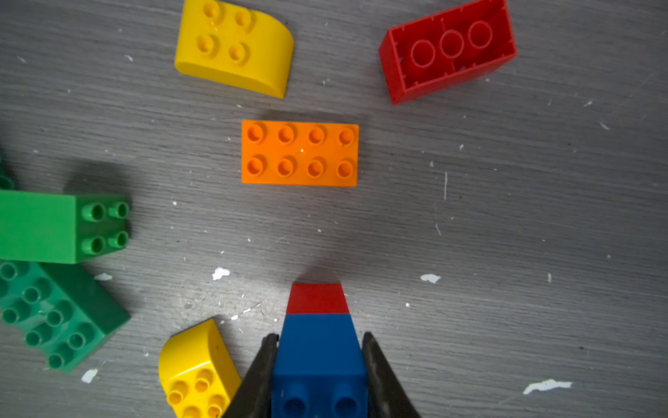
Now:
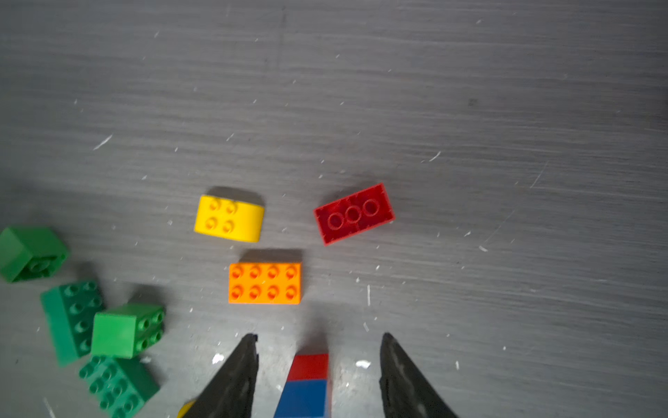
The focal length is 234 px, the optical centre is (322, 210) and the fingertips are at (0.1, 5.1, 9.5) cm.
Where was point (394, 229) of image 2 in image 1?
[491, 91]
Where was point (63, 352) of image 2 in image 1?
out of view
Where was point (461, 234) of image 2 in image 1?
[580, 104]
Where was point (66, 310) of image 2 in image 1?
out of view
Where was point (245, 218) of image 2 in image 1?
[267, 44]
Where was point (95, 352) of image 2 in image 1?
[5, 256]
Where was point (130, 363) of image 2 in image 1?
[74, 277]
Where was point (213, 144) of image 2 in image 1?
out of view
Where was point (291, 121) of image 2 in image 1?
out of view
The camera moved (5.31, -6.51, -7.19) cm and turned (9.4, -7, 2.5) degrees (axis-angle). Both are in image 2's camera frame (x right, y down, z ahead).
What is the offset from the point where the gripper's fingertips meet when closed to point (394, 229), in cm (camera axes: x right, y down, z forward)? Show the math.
Match in image 1: (491, 91)
Lens distortion: small
With the camera's turn undone = (491, 91) rotated by (-9.4, 7, -2.5) degrees = (519, 119)
Disparity in x = 519 - 394 = 125 px
Pixels from centre = 519 - 322 = 197 px
Depth = (focal length * move right - pixels from centre * move ahead) / disparity = (234 * 5.31 - 197 * (-7.19)) / 125 = (1242.54 - (-1416.43)) / 125 = 2658.97 / 125 = 21.3 cm
Right of the camera = (x - centre x) * depth / focal length = (394 - 322) * 21.3 / 234 = 6.6 cm
Down from the camera = (y - centre y) * depth / focal length = (229 - 210) * 21.3 / 234 = 1.7 cm
Offset = (right, down, depth) - fingertips = (6.6, 1.7, 21.3) - (0.1, 5.1, 9.5) = (6.5, -3.4, 11.8) cm
Between the fingers? no
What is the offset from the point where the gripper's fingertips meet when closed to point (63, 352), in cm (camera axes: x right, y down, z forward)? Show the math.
Match in image 1: out of view, so can't triangulate
Depth by eye ~ 19.9 cm
Right of the camera ~ -22.1 cm
Down from the camera ~ 11.3 cm
Offset = (right, down, depth) - fingertips = (-22.1, 11.3, 19.9) - (0.1, 5.1, 9.5) = (-22.2, 6.2, 10.4) cm
Between the fingers? no
